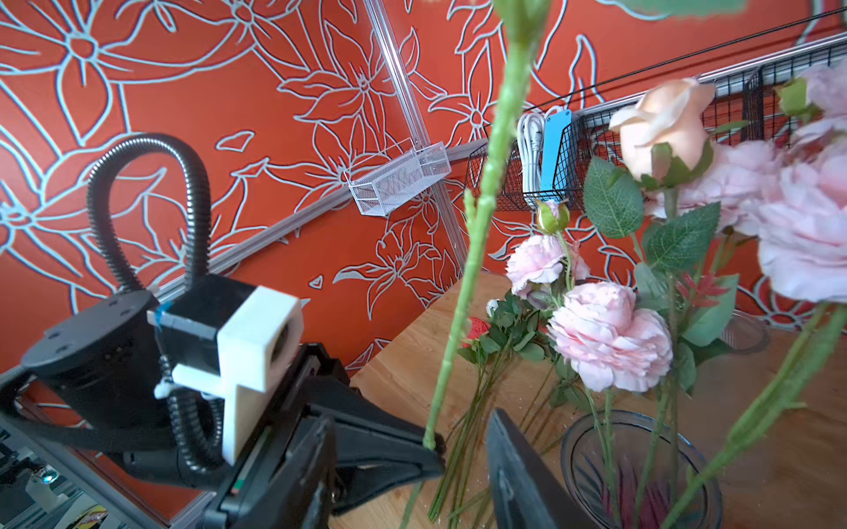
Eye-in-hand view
Left or right: which way does the green white-rose stem @ (766, 412) travel to reach the vase @ (583, 469) in this shot? Answer: Left.
The vase @ (583, 469) is fixed. To meet it, should the green white-rose stem @ (766, 412) go farther from the camera or closer to the camera? Reply with one of those two words. Answer: Farther.
For the gripper to avoid the vase @ (583, 469), is the correct image-space direction down or up? Answer: Up.
